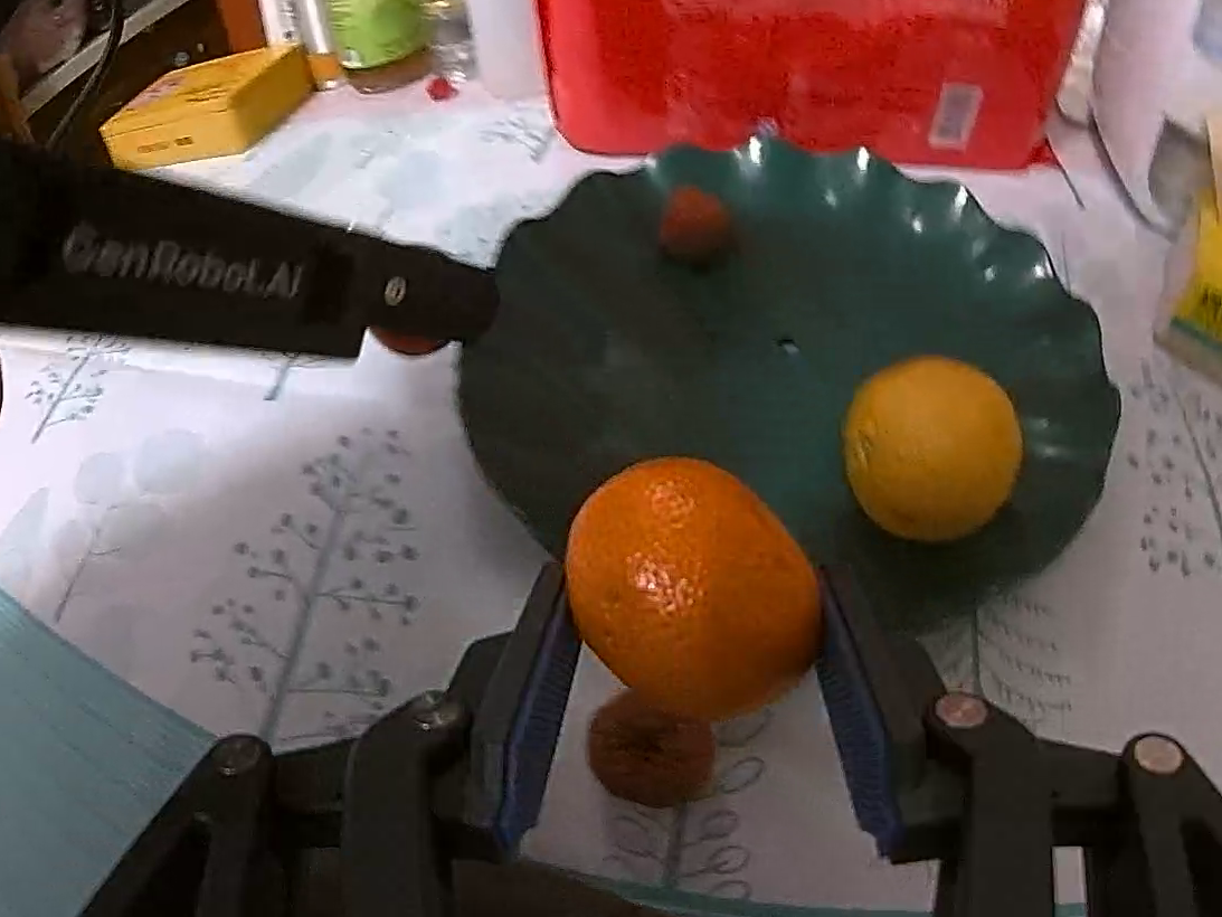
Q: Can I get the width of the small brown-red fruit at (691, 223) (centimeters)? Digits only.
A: 3.0
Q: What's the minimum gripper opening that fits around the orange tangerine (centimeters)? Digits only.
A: 4.3
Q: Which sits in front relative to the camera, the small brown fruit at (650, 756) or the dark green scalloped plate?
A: small brown fruit
